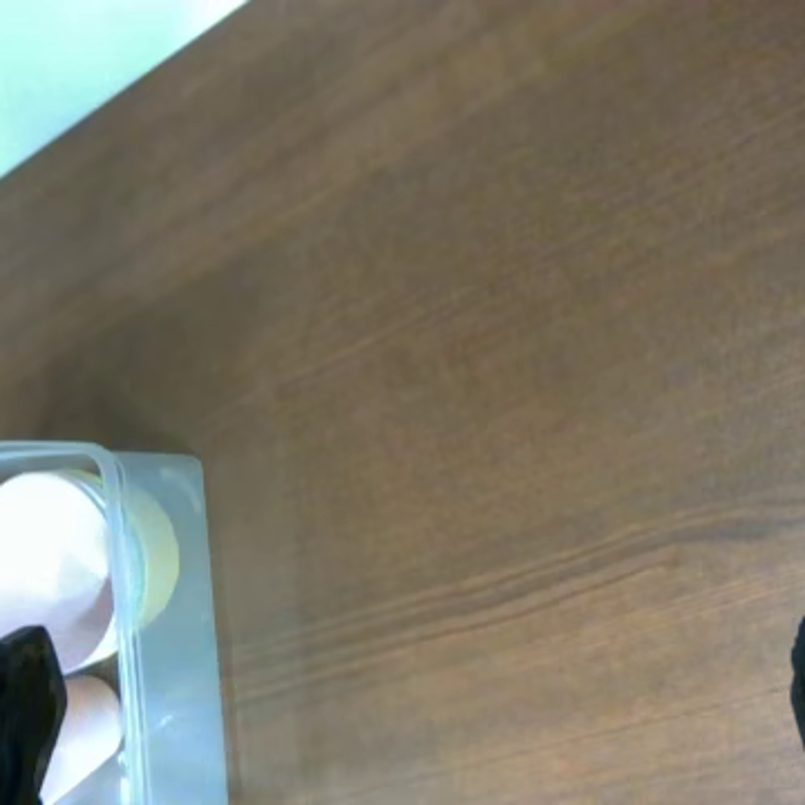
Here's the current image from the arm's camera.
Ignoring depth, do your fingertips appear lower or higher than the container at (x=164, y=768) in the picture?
higher

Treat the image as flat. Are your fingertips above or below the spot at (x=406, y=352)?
below

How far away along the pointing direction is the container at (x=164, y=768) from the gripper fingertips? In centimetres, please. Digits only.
21.2

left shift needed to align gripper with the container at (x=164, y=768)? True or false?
true

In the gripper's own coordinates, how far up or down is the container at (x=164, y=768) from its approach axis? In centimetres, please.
down by 28.8

